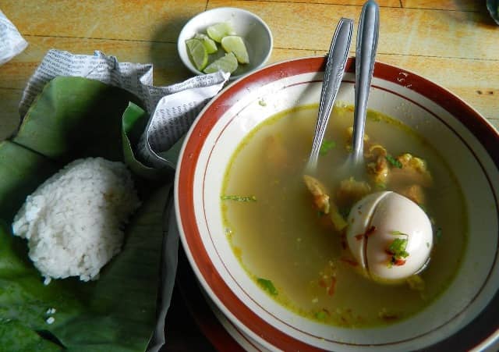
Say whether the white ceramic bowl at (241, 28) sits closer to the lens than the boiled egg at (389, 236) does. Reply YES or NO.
NO

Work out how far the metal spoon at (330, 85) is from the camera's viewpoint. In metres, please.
It's 0.414 metres away.

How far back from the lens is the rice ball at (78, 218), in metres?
The rice ball at (78, 218) sits about 0.387 metres away.

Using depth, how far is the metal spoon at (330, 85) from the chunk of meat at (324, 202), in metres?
The distance is about 0.072 metres.

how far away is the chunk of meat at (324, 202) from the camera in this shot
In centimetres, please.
Estimated at 41.5 centimetres.

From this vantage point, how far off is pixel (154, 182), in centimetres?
Roughly 41.8 centimetres from the viewpoint.

